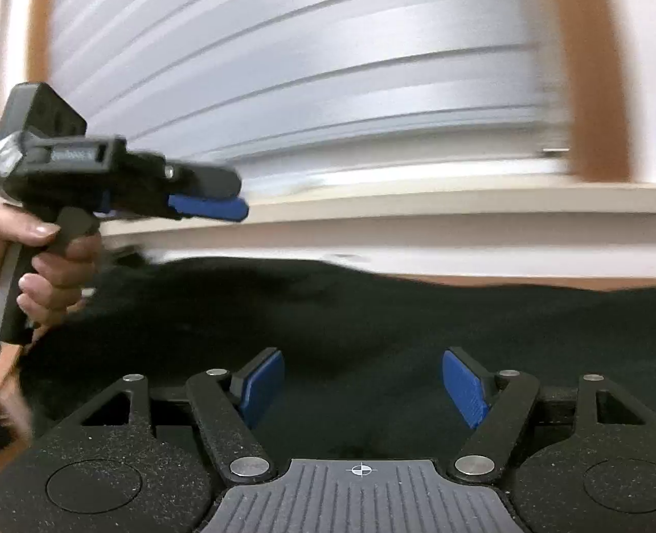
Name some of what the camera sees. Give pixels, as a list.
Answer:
- dark garment [406, 331]

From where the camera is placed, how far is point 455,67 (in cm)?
40.6

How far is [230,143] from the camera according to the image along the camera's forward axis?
1.932 ft

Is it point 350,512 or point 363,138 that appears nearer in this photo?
point 350,512

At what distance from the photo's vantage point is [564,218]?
13.60 inches

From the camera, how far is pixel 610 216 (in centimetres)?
31.7

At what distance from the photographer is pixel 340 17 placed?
0.45 metres

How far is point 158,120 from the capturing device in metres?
0.66

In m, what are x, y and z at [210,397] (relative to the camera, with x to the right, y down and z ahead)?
(-0.028, 0.030, 0.081)

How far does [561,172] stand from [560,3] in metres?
0.19

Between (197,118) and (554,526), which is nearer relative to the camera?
(554,526)

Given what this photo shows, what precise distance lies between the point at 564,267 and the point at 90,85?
1.07 m

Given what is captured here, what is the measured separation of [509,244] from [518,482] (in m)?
0.38

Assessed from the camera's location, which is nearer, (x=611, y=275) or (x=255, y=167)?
(x=611, y=275)

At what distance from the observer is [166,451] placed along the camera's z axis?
6.0 cm

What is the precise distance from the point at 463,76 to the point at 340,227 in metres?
0.25

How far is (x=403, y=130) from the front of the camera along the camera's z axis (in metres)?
0.46

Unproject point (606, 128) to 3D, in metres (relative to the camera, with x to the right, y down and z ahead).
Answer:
(0.281, -0.145, 0.296)
